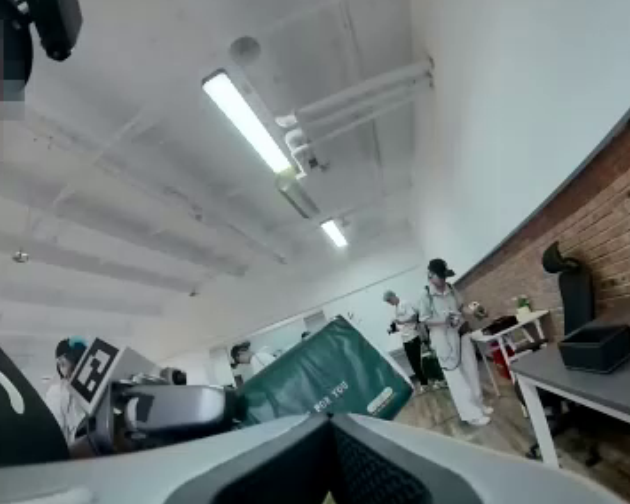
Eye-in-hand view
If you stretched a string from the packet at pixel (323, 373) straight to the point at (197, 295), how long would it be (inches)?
240.0 in

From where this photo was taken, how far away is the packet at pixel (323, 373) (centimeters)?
14.8 cm

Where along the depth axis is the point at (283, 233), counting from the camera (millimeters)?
4812 mm

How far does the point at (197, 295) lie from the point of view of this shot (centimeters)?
560.9 cm

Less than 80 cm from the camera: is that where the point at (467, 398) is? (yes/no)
No

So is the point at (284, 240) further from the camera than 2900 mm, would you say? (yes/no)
Yes

